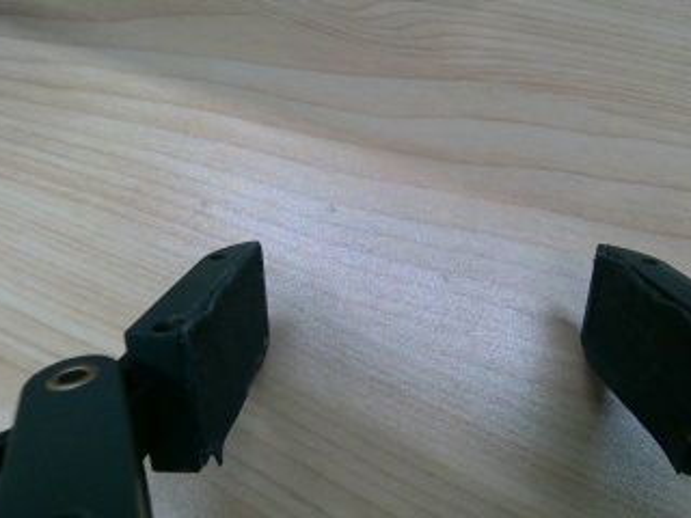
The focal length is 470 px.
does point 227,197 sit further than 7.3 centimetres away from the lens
Yes
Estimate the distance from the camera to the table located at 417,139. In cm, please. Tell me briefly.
Somewhere near 13.0 centimetres.
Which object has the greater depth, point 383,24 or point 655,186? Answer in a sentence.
The farther one is point 383,24.
